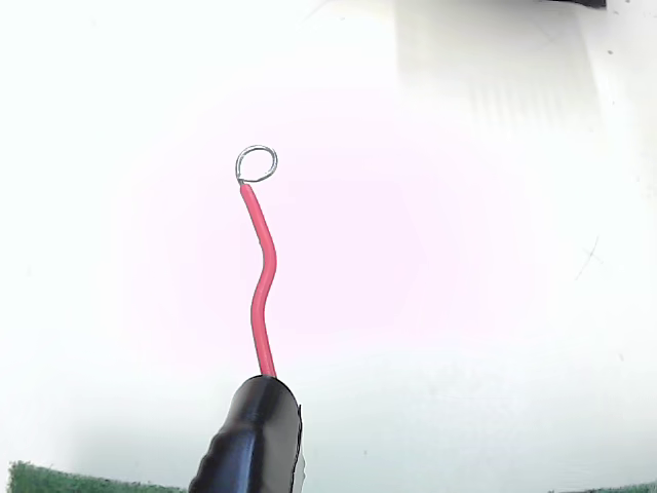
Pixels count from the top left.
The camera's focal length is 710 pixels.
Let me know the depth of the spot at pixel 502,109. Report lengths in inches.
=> 11 inches
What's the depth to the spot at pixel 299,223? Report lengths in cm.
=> 26 centimetres
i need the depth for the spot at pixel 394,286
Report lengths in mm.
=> 248 millimetres
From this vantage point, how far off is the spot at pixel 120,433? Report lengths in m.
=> 0.22 metres
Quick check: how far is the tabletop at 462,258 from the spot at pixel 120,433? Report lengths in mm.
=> 137 millimetres
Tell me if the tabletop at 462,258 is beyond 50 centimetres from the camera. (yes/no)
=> no
